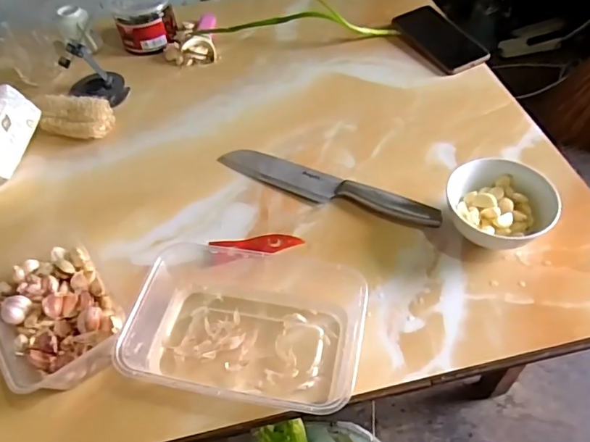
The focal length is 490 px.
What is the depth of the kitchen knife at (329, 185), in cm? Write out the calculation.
Opposite edges: (219, 156), (440, 225)
Physical size across the view ≈ 28.4 cm
Size in the image = √((440 − 219)² + (225 − 156)²) = 232 px
Distance from the camera = focal length × physical size / size in the image = 490 × 28.4 / 232 = 60.0 cm
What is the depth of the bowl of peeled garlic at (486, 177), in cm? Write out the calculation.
Opposite edges: (446, 201), (561, 202)
Physical size across the view ≈ 12.4 cm
Size in the image = √((561 − 446)² + (202 − 201)²) = 115 px
Distance from the camera = focal length × physical size / size in the image = 490 × 12.4 / 115 = 52.8 cm
